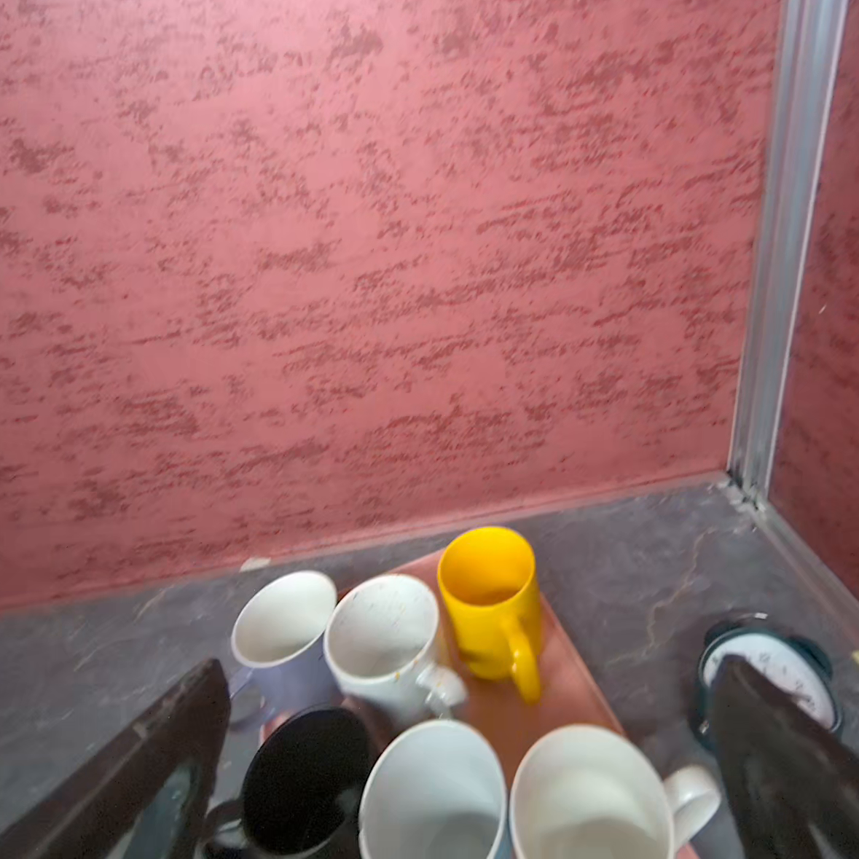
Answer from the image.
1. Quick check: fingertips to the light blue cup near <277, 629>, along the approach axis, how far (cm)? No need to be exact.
24 centimeters forward.
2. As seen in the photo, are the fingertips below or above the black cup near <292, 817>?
In the photo, the fingertips are above the black cup near <292, 817>.
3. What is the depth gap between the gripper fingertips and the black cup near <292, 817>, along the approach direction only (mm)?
About 116 millimeters.
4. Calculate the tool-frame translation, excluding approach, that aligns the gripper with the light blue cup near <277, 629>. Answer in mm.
It's 156 millimeters left and 265 millimeters down.
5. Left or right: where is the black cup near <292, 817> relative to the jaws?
I'd say left.
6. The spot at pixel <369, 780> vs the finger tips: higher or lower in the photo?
The spot at pixel <369, 780> is lower in the photo.
